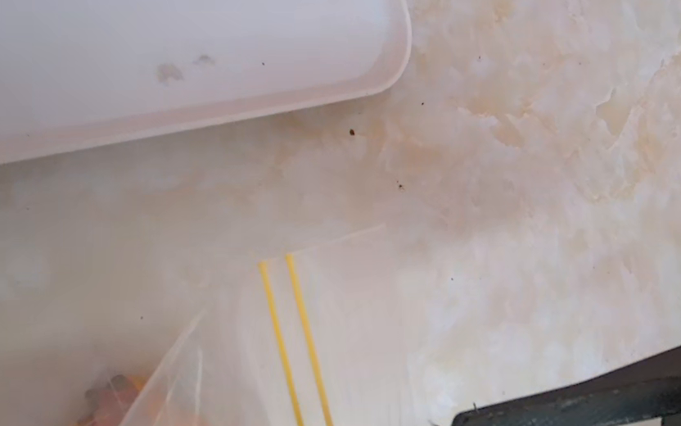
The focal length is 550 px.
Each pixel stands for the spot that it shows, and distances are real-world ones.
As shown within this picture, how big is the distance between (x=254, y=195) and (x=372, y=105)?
8.1 centimetres

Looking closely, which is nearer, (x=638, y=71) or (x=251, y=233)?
(x=251, y=233)

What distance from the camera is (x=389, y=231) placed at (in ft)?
0.964

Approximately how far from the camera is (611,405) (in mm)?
124

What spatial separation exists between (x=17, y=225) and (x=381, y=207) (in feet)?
0.528

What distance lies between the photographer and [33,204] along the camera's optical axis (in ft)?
0.724

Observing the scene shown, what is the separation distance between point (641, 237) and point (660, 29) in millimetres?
160

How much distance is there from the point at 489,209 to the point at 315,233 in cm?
11.8

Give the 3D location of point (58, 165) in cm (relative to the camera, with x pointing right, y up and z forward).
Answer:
(-10.8, 1.6, 22.6)

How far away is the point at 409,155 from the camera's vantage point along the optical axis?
30.5 centimetres

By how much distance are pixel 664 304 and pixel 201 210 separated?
1.183ft

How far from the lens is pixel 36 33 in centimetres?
22.5

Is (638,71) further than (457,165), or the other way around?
(638,71)

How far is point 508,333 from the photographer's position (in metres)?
0.328

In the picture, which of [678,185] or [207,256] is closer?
[207,256]

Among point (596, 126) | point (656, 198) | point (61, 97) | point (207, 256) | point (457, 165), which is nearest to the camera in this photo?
point (61, 97)

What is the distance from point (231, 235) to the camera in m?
0.254

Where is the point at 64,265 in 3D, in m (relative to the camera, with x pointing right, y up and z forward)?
(-0.106, -0.020, 0.223)

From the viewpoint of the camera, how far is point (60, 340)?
0.720 ft

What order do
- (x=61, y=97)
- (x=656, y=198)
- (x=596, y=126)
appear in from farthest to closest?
(x=656, y=198) → (x=596, y=126) → (x=61, y=97)

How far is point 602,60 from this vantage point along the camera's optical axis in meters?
0.392

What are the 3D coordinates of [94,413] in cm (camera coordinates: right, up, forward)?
(-9.6, -7.5, 22.1)

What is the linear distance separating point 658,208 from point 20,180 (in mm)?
417
